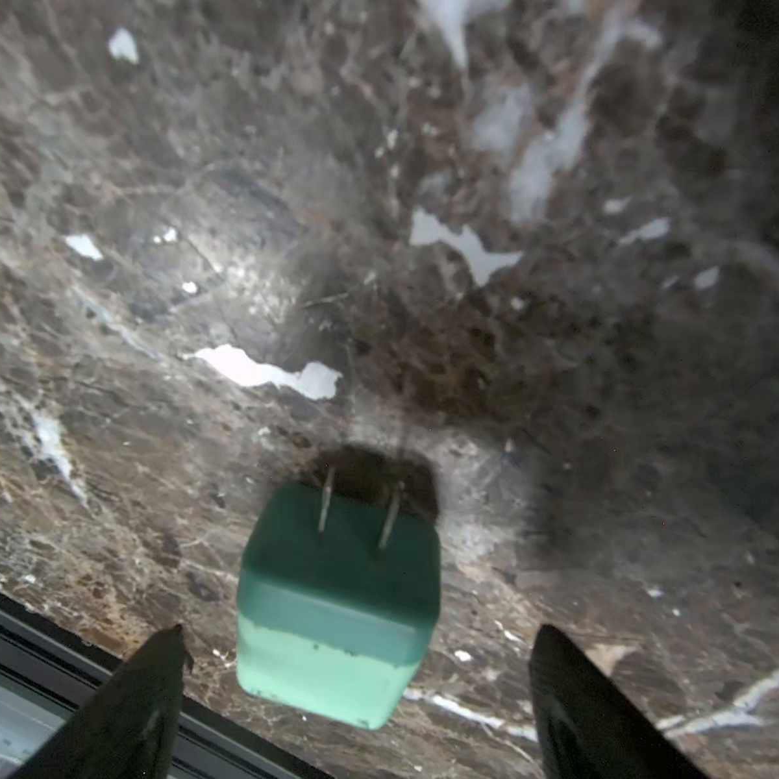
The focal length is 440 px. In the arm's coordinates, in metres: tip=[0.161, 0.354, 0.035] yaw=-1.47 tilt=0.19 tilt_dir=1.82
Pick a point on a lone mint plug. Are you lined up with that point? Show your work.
Lone mint plug: at (339, 579)
Going straight down, the gripper lands at: (351, 645)
Error right in the image ~ -0.002 m
Error up in the image ~ 0.019 m
Image right, in the arm's axes = (cos(yaw), sin(yaw)) = (cos(-1.47), sin(-1.47)) = (0.101, -0.995)
Image up, in the arm's axes = (-sin(yaw), cos(yaw)) = (0.995, 0.101)
Move = error right * image right + error up * image up = -0.002 * (0.101, -0.995) + 0.019 * (0.995, 0.101) = (0.019, 0.004) m
New position = tip + move = (0.161, 0.354) + (0.019, 0.004) = (0.180, 0.358) m
Length of the move = sqrt(0.019**2 + 0.004**2) = 0.019 m
Lined up (within 0.02 m)? 0.019 < 0.02, so yes
